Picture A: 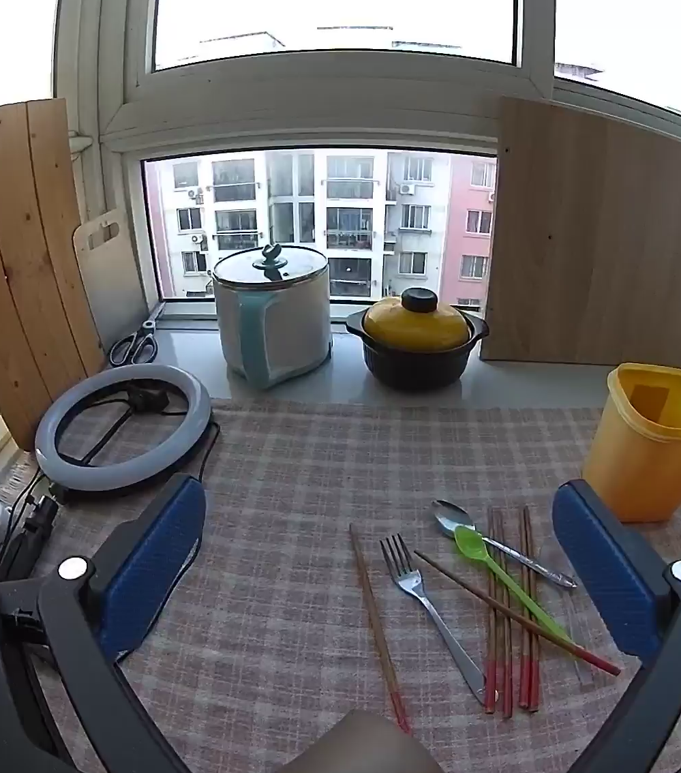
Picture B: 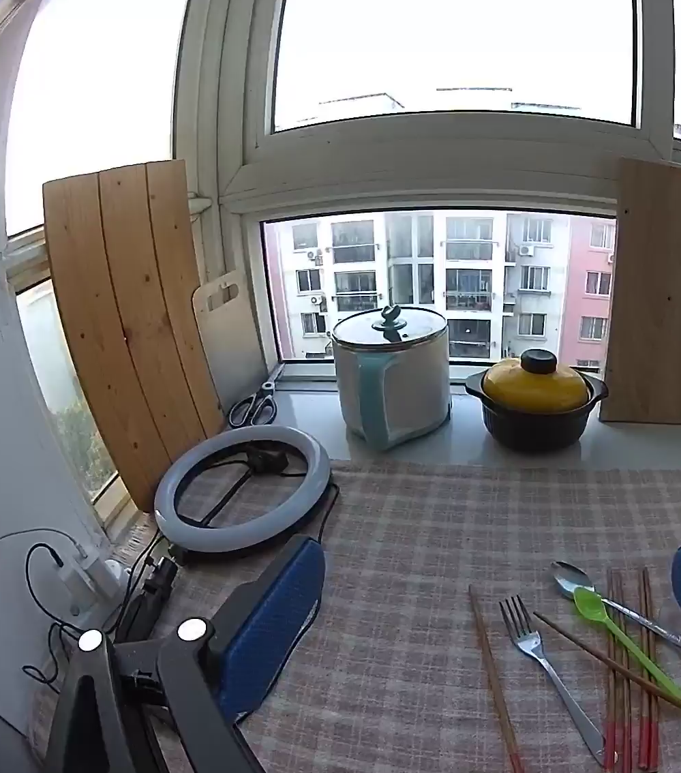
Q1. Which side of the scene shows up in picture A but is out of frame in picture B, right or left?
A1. right

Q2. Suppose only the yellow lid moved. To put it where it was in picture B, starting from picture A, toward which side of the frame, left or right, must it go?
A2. right

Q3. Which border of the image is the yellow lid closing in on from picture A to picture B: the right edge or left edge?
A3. right edge

